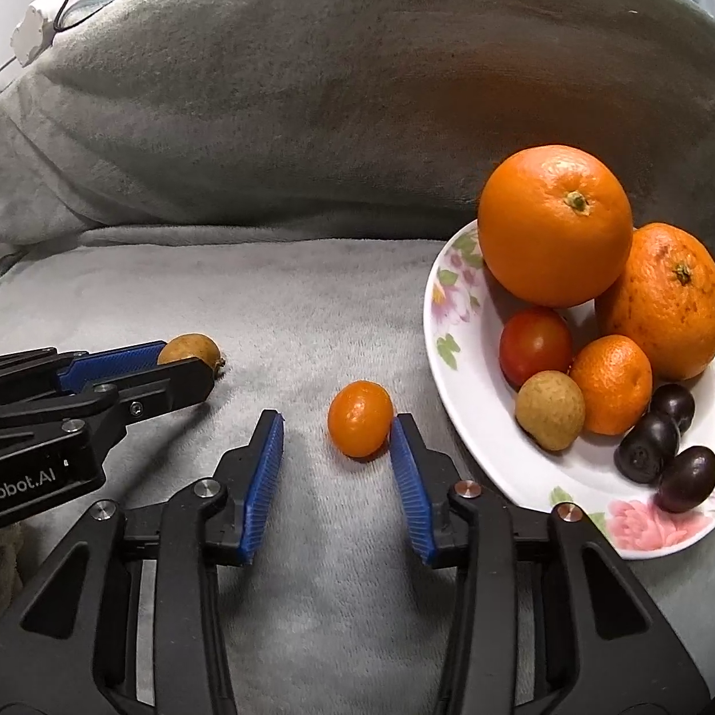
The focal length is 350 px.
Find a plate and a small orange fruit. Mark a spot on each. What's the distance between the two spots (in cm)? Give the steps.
Plate: pixel (467, 308), depth ≈ 13.6 cm
Small orange fruit: pixel (359, 416), depth ≈ 11.7 cm
Offset across the image ≈ 6.0 cm
Depth offset = 13.6 - 11.7 = 1.9 cm
Total distance = sqrt(offset across the image^2 + depth offset^2) = sqrt(6.0^2 + 1.9^2) = 6.3 cm
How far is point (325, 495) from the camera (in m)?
0.117
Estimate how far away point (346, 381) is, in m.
0.147
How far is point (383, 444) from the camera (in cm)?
12.7
